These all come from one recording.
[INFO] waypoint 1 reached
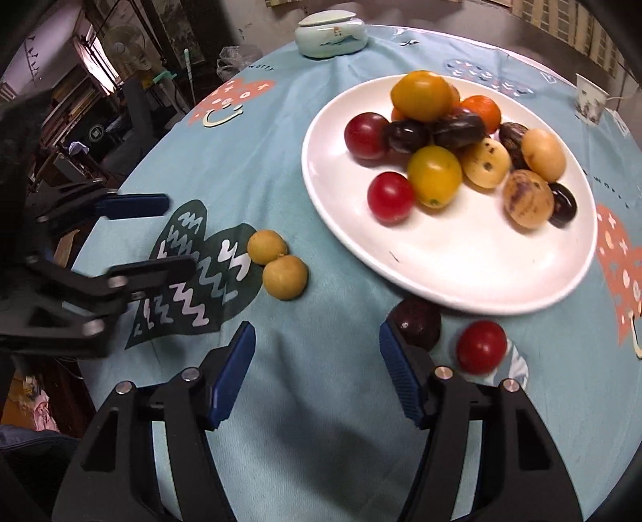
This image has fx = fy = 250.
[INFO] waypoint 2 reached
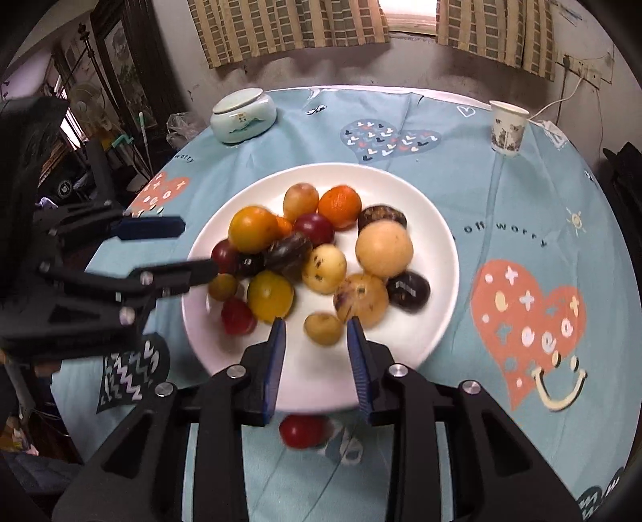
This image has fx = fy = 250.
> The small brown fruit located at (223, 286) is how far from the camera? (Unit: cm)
20.8 cm
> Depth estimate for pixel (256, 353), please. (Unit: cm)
9.1 cm
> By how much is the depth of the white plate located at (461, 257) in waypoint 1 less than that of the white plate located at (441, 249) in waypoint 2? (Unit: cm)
5.3 cm
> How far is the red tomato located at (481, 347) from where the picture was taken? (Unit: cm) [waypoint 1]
9.9 cm
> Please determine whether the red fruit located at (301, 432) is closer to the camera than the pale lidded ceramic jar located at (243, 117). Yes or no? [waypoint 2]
Yes
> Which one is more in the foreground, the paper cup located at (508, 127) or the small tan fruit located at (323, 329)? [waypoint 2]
The small tan fruit
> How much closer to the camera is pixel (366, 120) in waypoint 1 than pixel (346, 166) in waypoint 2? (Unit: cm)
10.6 cm
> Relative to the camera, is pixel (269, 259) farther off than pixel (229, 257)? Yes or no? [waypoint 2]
No
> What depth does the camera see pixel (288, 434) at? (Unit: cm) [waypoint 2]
13.8 cm
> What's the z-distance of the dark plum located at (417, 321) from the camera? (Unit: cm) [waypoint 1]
11.7 cm
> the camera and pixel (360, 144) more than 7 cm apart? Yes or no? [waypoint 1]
Yes
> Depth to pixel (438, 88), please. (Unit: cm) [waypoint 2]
73.2 cm
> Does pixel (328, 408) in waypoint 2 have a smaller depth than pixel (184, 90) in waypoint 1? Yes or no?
Yes
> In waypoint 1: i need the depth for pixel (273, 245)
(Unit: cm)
15.9 cm
